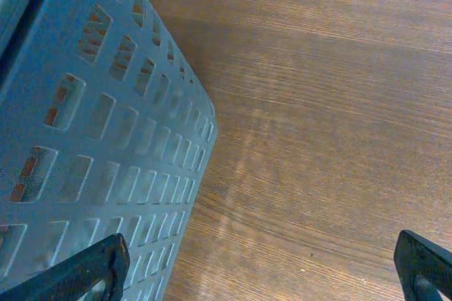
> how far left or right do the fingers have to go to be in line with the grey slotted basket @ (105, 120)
Left by 9.1 cm.
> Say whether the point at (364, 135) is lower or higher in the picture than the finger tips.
Higher.
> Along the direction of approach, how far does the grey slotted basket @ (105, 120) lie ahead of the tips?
Approx. 7.8 cm.
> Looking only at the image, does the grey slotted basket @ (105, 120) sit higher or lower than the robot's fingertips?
Higher.
